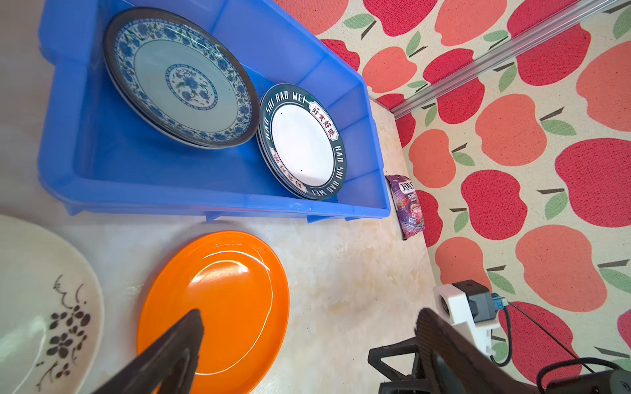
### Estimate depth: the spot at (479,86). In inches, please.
The spot at (479,86) sits about 25.9 inches away.

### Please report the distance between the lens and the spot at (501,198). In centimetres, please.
It's 61.5 centimetres away.

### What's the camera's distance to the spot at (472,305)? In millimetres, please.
226 millimetres, roughly.

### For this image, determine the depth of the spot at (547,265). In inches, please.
It's roughly 21.6 inches from the lens.

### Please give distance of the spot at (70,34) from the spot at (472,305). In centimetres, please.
They're about 37.2 centimetres apart.

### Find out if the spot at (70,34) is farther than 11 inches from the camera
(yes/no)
No.

